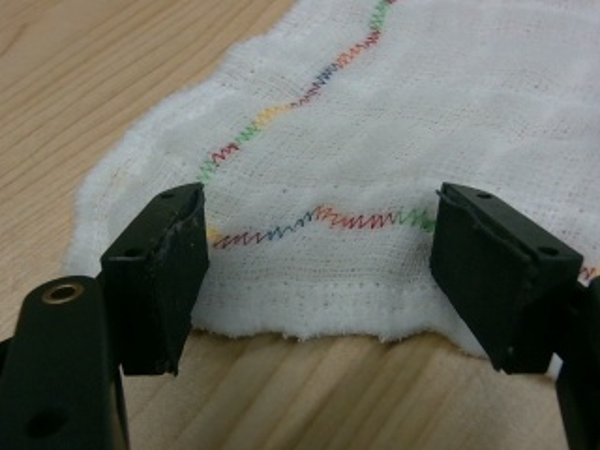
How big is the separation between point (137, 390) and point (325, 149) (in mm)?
80

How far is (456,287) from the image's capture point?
8.5 cm

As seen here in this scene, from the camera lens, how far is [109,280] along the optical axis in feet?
0.217

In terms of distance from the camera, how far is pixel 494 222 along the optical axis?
0.075m

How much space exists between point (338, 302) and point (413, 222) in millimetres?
27

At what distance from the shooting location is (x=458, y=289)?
0.276ft

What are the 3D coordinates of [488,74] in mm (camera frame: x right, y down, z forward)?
(60, -48, 130)

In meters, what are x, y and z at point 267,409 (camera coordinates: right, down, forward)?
(-0.008, 0.042, 0.092)

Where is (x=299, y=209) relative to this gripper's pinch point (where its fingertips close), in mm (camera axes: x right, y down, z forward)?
(-3, 0, 1)

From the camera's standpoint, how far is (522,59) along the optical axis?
0.436 feet

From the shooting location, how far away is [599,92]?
0.127 metres

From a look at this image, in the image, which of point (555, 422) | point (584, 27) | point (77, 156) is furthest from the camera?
point (584, 27)

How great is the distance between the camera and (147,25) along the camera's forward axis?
143mm

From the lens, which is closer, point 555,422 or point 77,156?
point 555,422

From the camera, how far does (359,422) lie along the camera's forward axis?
0.301ft

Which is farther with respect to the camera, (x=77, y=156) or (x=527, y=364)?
(x=77, y=156)

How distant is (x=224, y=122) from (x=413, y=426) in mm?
95

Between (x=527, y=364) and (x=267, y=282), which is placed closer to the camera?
(x=527, y=364)

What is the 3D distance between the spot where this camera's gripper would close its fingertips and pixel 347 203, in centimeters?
1.1

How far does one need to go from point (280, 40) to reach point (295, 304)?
0.298ft

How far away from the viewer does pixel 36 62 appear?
0.443ft

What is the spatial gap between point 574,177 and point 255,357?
3.82 inches

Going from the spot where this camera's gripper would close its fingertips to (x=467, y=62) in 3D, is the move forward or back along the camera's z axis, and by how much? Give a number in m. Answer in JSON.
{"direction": "forward", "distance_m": 0.025}

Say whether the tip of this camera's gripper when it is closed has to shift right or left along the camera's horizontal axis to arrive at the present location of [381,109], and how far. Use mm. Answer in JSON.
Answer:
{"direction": "right", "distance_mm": 23}

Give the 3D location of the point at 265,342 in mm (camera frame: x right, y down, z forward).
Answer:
(-8, 28, 99)

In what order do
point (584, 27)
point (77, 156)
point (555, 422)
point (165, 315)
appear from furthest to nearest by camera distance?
point (584, 27) → point (77, 156) → point (555, 422) → point (165, 315)

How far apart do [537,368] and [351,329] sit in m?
0.041
